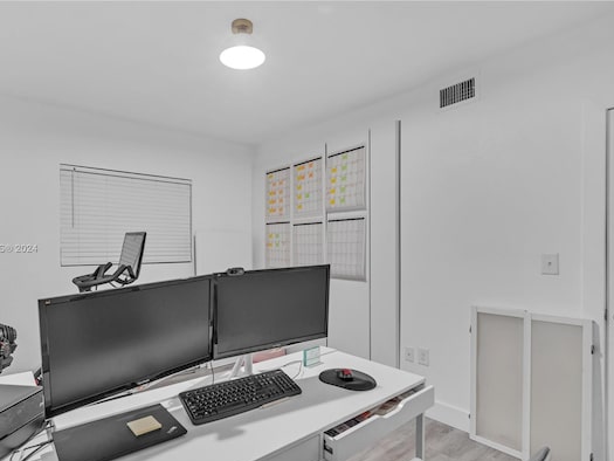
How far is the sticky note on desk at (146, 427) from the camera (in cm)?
119.1
